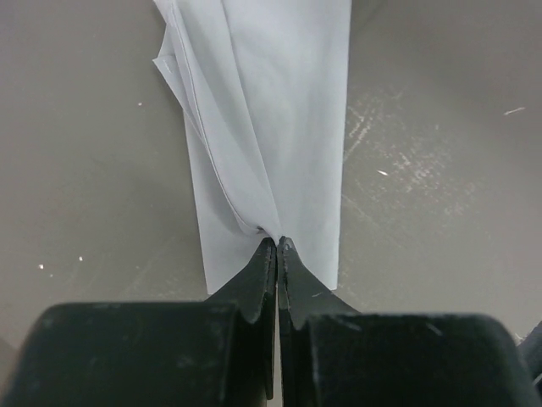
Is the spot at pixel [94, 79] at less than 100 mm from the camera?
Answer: no
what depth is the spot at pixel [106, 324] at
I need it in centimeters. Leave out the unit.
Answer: 3.3
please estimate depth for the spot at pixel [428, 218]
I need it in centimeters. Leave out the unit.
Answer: 17.7
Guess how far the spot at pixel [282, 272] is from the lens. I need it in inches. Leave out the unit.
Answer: 4.1
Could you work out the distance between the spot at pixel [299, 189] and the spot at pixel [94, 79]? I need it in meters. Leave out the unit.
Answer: 0.120
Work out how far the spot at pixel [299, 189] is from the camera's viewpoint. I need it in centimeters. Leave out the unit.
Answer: 17.3
